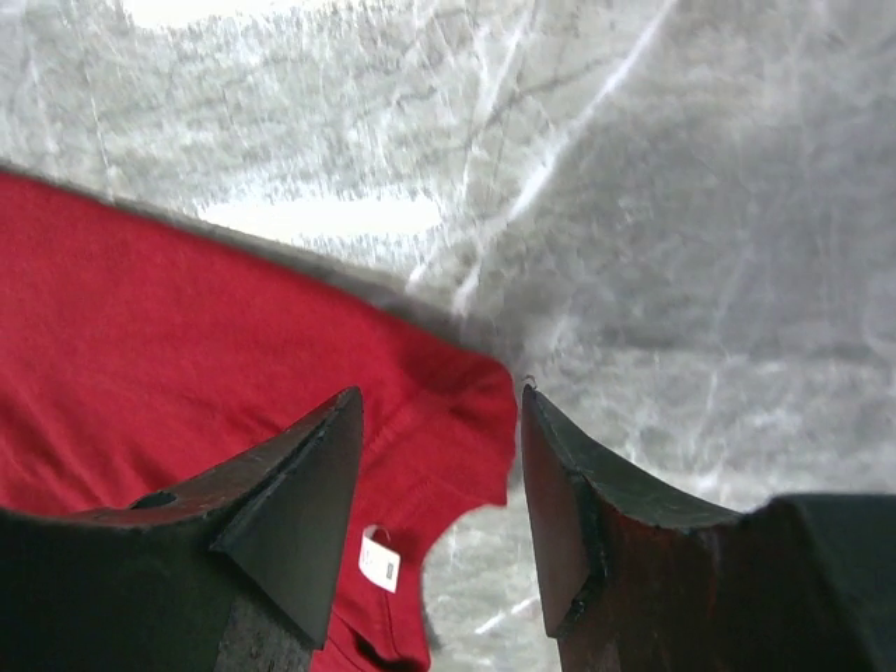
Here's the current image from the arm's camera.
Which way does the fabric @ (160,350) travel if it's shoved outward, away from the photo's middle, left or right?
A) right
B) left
B) left
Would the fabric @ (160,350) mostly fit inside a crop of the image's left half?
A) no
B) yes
B) yes
